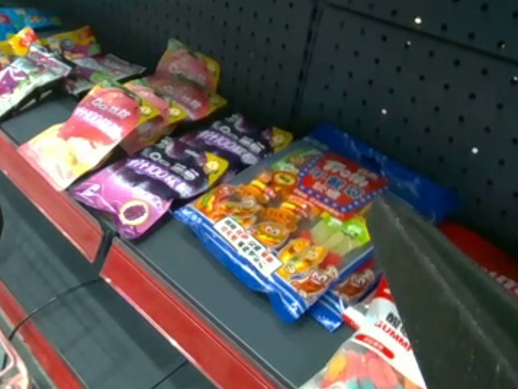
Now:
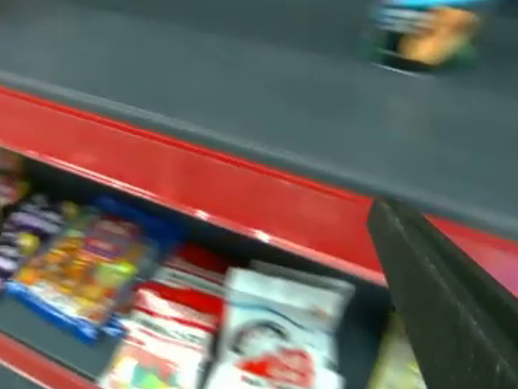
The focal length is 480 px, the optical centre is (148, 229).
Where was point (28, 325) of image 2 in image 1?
[195, 273]
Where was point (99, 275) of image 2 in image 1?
[317, 229]
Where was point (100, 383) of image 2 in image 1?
out of view
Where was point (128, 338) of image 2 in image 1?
[364, 339]
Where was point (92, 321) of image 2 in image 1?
[297, 291]
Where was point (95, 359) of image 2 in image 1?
[293, 354]
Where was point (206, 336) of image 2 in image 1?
hidden
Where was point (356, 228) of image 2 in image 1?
out of view
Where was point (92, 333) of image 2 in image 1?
[295, 309]
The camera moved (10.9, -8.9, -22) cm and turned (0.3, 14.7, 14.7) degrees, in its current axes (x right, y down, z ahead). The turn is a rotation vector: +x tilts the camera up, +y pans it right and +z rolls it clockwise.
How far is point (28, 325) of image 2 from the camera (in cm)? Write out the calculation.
Same point in image 1: (195, 273)
Lens distortion: small
Corrected for the turn = (195, 273) rotated by (-0.3, -14.7, -14.7) degrees = (83, 278)
Disparity in x = 83 - 28 = 55 px
Pixels from centre = 83 - 148 = -65 px
Depth = (focal length * move right - pixels from centre * move ahead) / disparity = (480 * 10.9 - (-65) * (-22)) / 55 = (5232 - 1430) / 55 = 3802 / 55 = 69.1 cm
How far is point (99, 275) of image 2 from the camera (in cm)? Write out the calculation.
Same point in image 1: (317, 229)
Lens distortion: small
Corrected for the turn = (317, 229) rotated by (-0.3, -14.7, -14.7) degrees = (184, 206)
Disparity in x = 184 - 99 = 85 px
Pixels from centre = 184 - 148 = 36 px
Depth = (focal length * move right - pixels from centre * move ahead) / disparity = (480 * 10.9 - 36 * (-22)) / 85 = (5232 - (-792)) / 85 = 6024 / 85 = 70.9 cm
